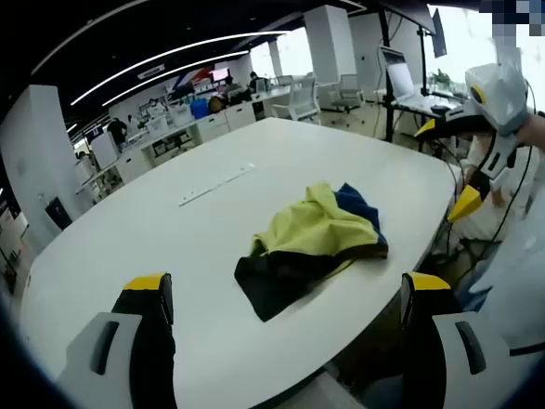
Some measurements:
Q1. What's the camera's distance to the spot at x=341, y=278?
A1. 0.30 meters

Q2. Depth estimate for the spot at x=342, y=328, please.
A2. 0.23 meters

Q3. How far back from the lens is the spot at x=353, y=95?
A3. 2.92 meters

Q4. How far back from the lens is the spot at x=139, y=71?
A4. 3.83 meters

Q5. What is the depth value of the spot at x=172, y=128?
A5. 2.12 meters

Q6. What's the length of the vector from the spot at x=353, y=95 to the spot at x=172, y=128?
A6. 3.01 meters

